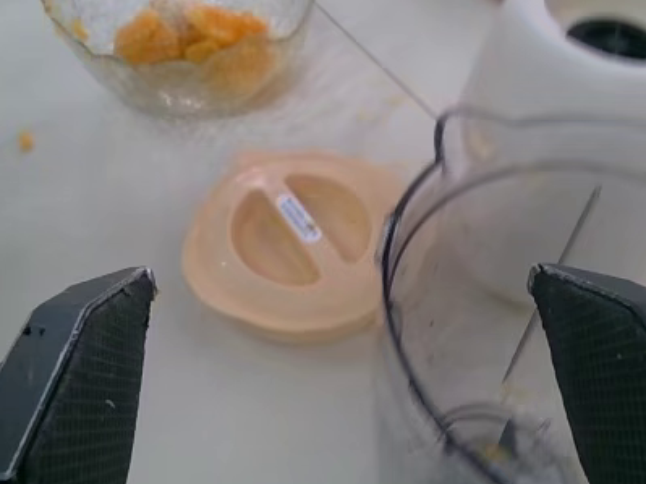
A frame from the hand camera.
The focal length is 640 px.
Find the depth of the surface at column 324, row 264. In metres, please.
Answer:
I'd say 0.340 metres.
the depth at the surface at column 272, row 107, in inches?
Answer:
17.6 inches, roughly.
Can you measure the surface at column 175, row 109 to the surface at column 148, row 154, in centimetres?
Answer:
The distance is about 4.2 centimetres.
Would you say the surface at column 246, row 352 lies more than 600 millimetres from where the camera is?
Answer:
No
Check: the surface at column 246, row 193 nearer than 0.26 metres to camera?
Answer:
No
